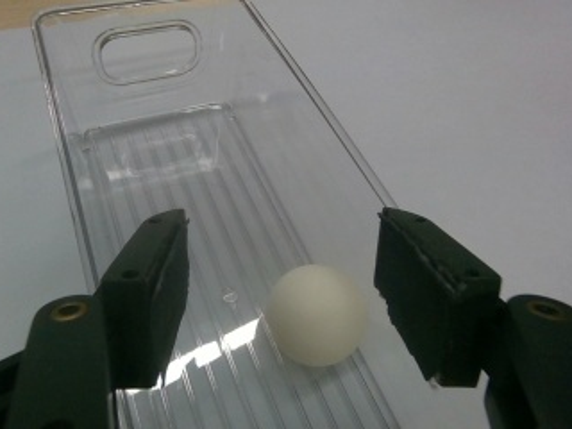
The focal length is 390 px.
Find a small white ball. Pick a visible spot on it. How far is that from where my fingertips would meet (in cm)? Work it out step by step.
Where the fingertips would meet: pixel (278, 240), depth: about 11.4 cm
Small white ball: pixel (313, 313), depth: about 14.4 cm
Ahead = object depth - fingertip depth = 14.4 - 11.4 = 3.0 cm
Right of the fingertips: about 1.6 cm
Down from the fingertips: about 2.9 cm
Total distance = sqrt(ahead^2 + right^2 + down^2) = sqrt(3.0^2 + 1.6^2 + 2.9^2) = 4.5 cm
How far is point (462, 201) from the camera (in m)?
0.229
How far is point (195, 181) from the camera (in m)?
0.217
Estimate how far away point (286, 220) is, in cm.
20.9
